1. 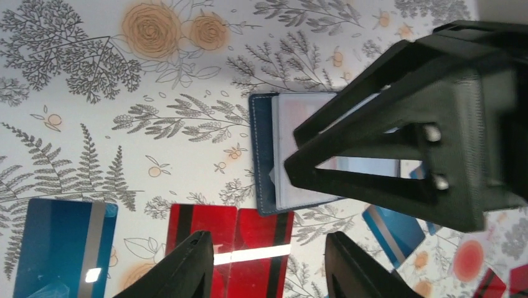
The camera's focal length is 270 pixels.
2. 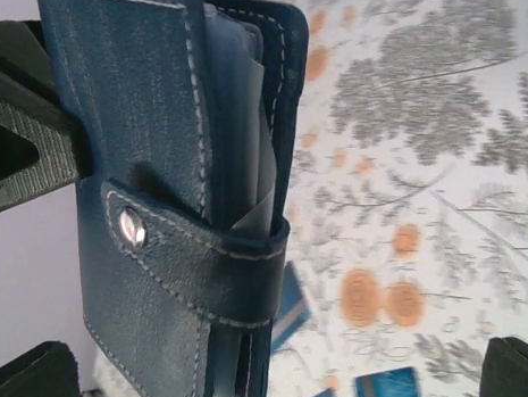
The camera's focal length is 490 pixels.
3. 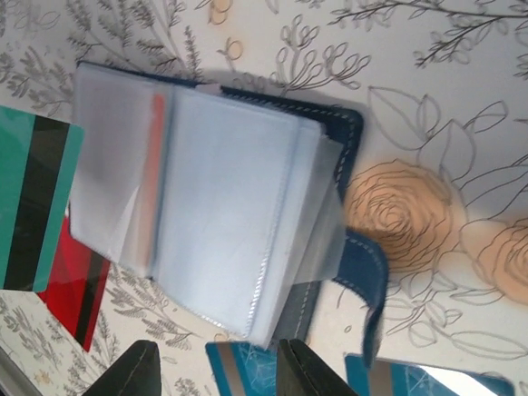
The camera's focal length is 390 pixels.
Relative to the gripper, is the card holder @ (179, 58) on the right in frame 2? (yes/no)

no

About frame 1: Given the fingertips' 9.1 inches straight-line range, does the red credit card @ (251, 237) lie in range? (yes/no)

yes

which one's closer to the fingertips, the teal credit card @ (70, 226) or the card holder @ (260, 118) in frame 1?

the card holder

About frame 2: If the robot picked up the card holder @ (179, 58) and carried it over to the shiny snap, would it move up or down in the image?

down

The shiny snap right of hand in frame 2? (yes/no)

no

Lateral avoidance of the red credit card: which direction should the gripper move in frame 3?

right

